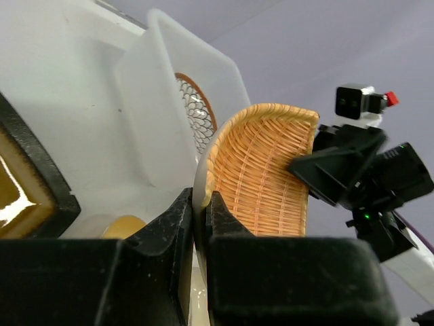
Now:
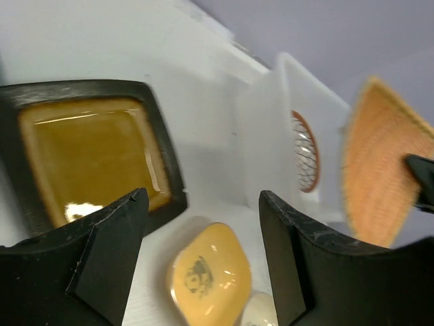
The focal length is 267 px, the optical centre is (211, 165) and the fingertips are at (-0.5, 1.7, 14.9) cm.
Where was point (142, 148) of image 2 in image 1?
out of view
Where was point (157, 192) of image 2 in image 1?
[32, 206]
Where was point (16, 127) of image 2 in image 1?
out of view
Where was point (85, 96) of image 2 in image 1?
out of view
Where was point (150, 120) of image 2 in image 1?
out of view
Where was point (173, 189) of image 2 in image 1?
[56, 195]
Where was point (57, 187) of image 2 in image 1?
out of view
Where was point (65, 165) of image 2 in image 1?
out of view
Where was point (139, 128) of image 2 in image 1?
out of view
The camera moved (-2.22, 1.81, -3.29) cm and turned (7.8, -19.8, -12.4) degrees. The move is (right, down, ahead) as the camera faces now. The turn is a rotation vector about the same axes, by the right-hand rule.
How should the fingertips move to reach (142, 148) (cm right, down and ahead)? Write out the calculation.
Same point in image 1: out of view, so can't triangulate
Depth: about 36.8 cm
Right of the camera = (x - centre x) * depth / focal length = (142 - 211) * 36.8 / 267 = -9.5 cm
Down from the camera = (y - centre y) * depth / focal length = (148 - 165) * 36.8 / 267 = -2.3 cm
Offset = (right, down, depth) - fingertips = (-9.5, -2.3, 36.8) - (-0.5, 1.7, 14.9) = (-9.0, -4.0, 21.9) cm
Between the fingers? no
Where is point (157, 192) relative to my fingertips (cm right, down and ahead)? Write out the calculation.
Same point in image 1: (32, 206)
Lens distortion: small, but the shift is too small to rely on once the turn is undone
Depth: about 37.0 cm
Right of the camera = (x - centre x) * depth / focal length = (157 - 211) * 37.0 / 267 = -7.5 cm
Down from the camera = (y - centre y) * depth / focal length = (192 - 165) * 37.0 / 267 = 3.7 cm
Offset = (right, down, depth) - fingertips = (-7.5, 3.7, 37.0) - (-0.5, 1.7, 14.9) = (-7.0, 2.0, 22.1) cm
Between the fingers? no
